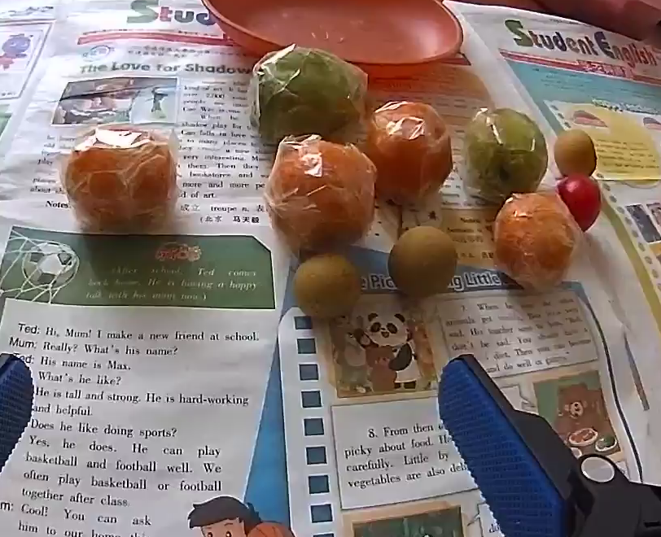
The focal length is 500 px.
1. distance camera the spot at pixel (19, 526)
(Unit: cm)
It's 11.3 centimeters away.
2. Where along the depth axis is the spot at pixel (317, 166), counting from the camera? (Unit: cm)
Maybe 16.7 centimeters.
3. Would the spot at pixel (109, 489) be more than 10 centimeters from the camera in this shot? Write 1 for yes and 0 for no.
1
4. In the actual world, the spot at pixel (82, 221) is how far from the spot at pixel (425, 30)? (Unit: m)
0.237 meters or so.
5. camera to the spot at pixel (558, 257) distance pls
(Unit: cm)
Around 18.5 centimeters.
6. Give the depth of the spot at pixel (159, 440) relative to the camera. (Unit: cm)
The spot at pixel (159, 440) sits about 14.1 centimeters away.
